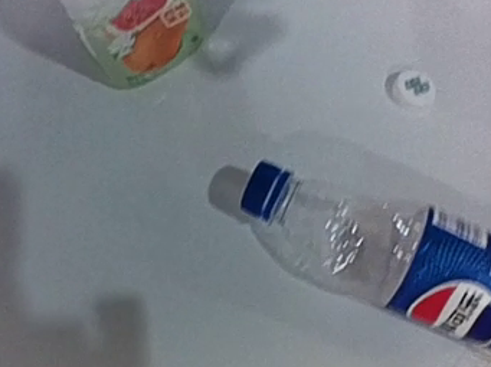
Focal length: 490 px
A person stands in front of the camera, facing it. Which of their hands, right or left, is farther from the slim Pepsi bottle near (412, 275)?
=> Right
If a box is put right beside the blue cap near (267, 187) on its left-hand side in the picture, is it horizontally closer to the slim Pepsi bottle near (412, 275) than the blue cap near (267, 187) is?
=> No
